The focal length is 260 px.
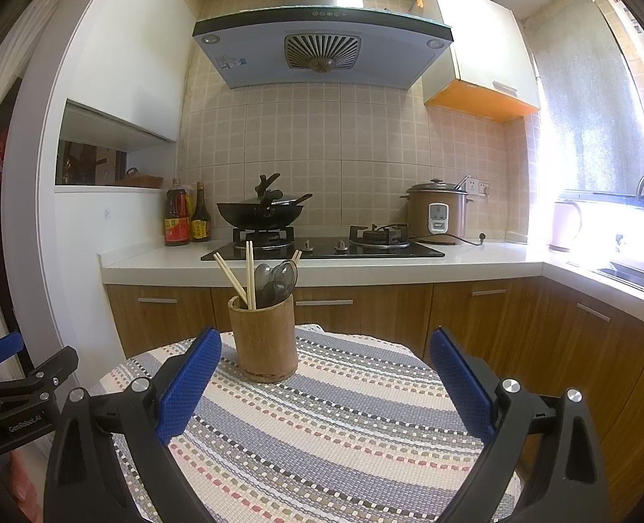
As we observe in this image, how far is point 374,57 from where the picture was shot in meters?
0.833

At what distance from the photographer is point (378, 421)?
285 mm

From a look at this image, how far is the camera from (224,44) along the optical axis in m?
0.664

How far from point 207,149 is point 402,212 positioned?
1.002 metres

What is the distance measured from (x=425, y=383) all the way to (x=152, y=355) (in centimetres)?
48.2

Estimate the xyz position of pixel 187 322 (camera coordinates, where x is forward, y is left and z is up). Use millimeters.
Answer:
(666, 385, -175)

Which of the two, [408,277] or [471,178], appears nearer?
[408,277]

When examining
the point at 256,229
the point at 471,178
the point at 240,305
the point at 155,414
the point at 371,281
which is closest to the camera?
the point at 155,414

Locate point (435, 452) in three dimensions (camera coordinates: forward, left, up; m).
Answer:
(0.224, -0.131, -0.221)

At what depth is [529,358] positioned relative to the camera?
720 mm

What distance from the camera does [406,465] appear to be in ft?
0.696

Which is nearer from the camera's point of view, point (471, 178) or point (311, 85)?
point (311, 85)

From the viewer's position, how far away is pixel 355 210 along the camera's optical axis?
47.50 inches

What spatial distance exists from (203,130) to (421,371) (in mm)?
1319

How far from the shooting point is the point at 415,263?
67.0 cm

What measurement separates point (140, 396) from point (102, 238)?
0.864 meters

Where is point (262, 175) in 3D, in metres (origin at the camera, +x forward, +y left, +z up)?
(0.778, 0.186, 0.267)

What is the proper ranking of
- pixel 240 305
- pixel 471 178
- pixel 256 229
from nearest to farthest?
1. pixel 240 305
2. pixel 256 229
3. pixel 471 178

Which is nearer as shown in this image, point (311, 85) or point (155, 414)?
point (155, 414)

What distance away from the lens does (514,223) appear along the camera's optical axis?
117.6cm

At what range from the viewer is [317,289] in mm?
659

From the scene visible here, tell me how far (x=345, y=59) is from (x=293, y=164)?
21.48 inches

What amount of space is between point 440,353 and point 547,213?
1.541m
